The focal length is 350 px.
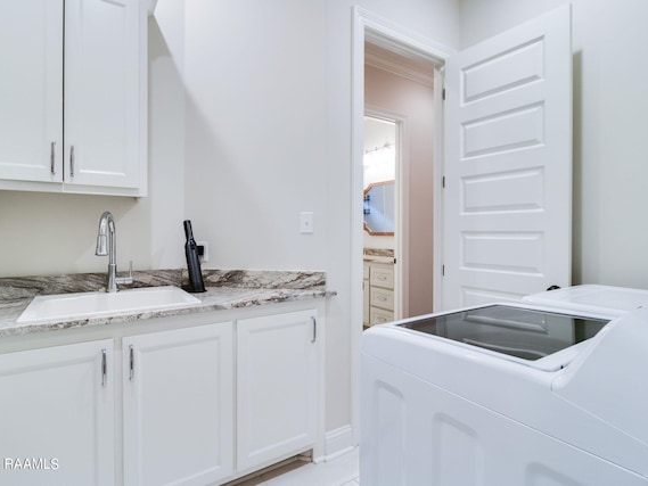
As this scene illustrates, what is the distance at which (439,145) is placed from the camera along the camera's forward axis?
242 centimetres

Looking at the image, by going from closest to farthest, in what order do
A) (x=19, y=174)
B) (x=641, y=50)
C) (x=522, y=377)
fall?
(x=522, y=377), (x=19, y=174), (x=641, y=50)

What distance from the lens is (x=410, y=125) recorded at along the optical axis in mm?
3600

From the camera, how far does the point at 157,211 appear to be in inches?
72.8

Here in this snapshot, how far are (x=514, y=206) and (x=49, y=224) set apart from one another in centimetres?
233

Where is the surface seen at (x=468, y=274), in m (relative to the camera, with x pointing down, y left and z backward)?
(0.20, -0.89, -2.17)

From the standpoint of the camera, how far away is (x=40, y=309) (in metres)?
1.36

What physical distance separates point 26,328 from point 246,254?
98 centimetres

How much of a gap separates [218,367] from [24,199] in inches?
45.0

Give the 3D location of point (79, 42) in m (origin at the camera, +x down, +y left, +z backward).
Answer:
(-0.83, 1.02, -1.46)

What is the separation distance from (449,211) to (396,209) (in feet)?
4.51

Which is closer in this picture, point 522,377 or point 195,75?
point 522,377

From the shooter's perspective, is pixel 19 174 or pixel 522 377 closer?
pixel 522 377

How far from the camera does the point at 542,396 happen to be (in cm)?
59

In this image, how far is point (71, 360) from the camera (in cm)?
119

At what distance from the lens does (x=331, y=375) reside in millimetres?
1864

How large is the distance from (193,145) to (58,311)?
1006 mm

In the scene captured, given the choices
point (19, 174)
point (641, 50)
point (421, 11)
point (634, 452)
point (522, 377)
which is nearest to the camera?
point (634, 452)

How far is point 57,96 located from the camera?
1420 mm

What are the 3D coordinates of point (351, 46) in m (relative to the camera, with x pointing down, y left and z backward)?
(-1.07, -0.15, -1.92)

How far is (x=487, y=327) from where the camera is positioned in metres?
0.97

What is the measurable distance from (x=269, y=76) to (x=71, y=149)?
1.01m
